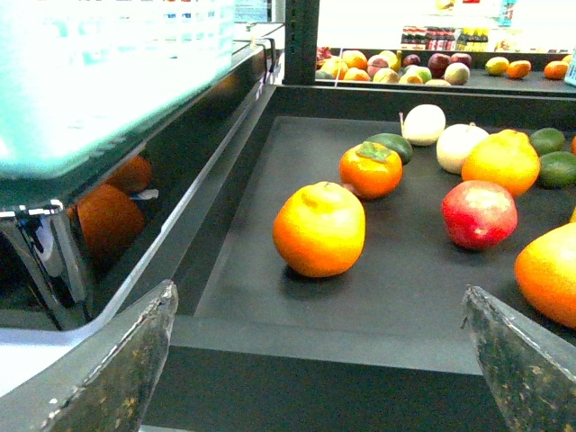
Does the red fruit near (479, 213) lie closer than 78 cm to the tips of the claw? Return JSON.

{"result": true}

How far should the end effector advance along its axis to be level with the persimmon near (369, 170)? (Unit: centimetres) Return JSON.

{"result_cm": 38.4}

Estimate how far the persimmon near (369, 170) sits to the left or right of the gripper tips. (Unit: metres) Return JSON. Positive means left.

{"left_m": -0.105}

